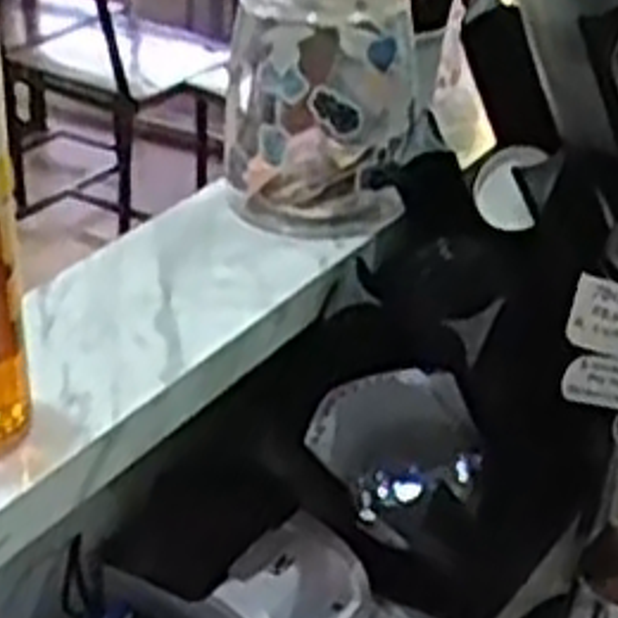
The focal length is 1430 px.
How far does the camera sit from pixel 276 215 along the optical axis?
2.983ft

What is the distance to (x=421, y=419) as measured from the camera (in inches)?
35.60

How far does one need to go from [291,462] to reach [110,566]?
5.17 inches

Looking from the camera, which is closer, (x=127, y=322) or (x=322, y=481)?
(x=127, y=322)

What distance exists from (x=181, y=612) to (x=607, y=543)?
0.259 metres

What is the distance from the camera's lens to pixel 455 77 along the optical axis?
105.3 centimetres

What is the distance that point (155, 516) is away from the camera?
2.840ft

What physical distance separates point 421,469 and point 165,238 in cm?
22.1

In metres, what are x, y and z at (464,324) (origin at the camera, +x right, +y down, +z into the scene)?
(0.088, 0.009, 0.812)

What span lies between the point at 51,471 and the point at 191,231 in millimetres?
237

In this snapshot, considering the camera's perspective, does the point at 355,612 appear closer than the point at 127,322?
No

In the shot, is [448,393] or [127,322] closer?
[127,322]

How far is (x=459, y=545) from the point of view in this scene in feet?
2.727

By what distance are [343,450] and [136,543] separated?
0.143m

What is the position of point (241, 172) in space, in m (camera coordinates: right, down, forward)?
(-0.043, -0.087, 0.905)

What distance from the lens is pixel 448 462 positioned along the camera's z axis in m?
0.932

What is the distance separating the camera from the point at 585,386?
0.784m

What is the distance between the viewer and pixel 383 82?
889mm

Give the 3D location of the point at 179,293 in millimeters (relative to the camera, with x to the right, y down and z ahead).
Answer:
(-75, -9, 820)

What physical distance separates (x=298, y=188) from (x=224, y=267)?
91 mm

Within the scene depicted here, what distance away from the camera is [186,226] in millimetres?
880
